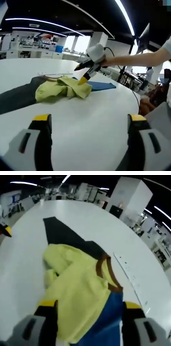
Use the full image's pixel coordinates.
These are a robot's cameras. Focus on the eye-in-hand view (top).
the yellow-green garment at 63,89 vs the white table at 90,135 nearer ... white table
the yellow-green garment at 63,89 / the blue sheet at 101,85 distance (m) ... 0.335
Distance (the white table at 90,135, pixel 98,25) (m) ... 4.575
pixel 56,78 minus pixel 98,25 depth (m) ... -2.681
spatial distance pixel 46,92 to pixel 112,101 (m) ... 0.338
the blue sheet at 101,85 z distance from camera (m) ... 0.565
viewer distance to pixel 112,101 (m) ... 0.400
